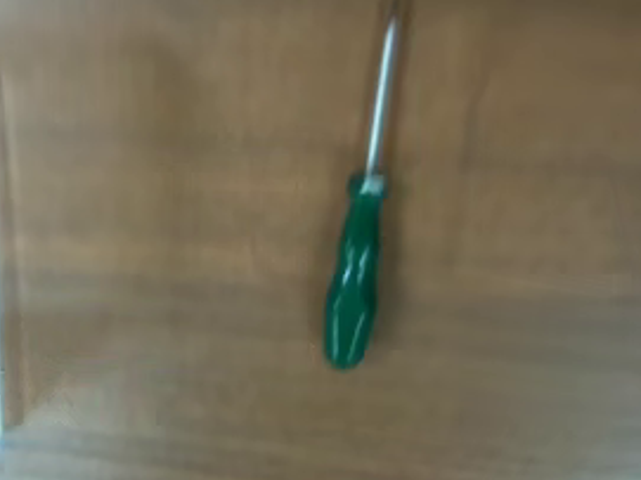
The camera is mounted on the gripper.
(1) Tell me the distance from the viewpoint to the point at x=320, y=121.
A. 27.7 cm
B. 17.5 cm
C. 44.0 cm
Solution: A.
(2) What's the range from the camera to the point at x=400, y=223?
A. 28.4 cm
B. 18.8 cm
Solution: A.
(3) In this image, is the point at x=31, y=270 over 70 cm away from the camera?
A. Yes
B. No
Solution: B.
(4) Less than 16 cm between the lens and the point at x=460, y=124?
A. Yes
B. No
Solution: B.
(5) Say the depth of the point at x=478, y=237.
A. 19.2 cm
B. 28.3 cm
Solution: B.
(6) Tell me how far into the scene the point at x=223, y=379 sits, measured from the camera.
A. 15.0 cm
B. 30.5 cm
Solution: B.
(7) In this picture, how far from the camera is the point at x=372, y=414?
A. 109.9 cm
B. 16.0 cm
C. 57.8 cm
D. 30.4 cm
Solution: D.
